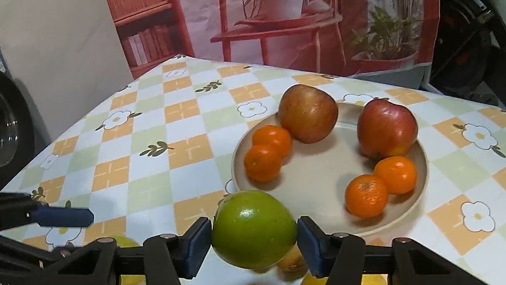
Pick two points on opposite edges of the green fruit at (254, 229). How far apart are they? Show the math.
Actual size ~ 3.9 cm
Endpoints: (248, 268), (260, 191)
Apparent size = sqrt((260 - 248)**2 + (268 - 191)**2) = 78 px
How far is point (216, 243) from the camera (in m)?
0.133
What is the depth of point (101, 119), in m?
0.467
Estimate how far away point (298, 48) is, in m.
0.923
